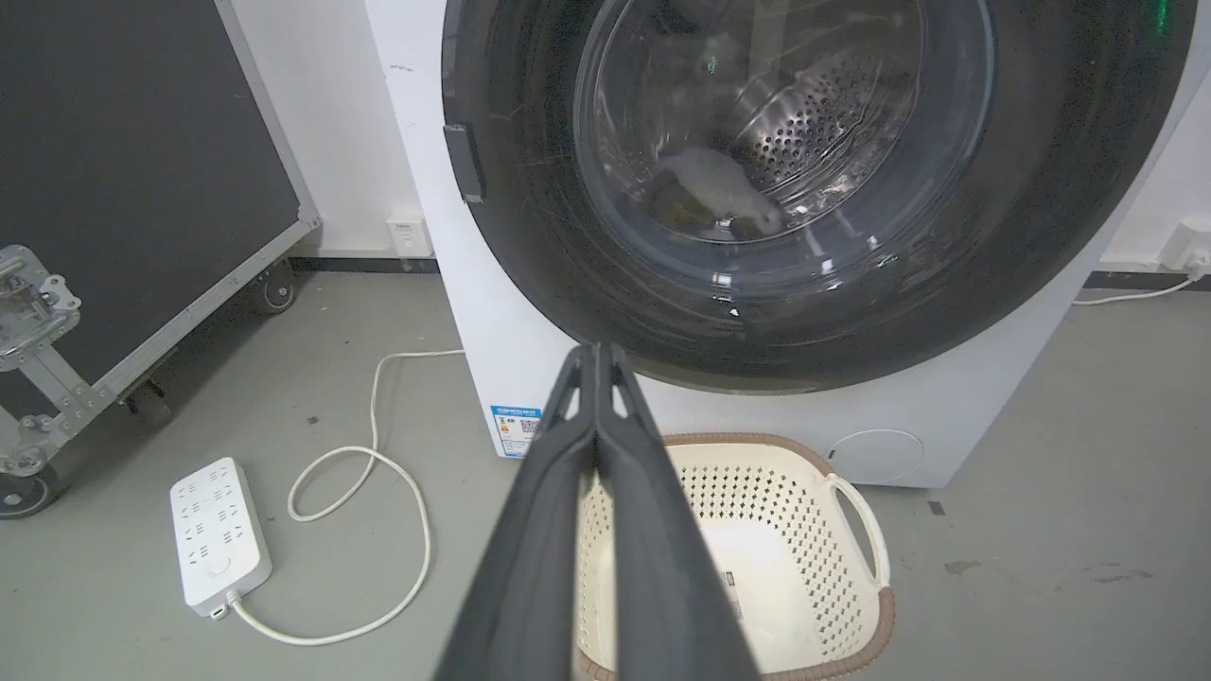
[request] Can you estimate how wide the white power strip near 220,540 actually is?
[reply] around 11.2 cm
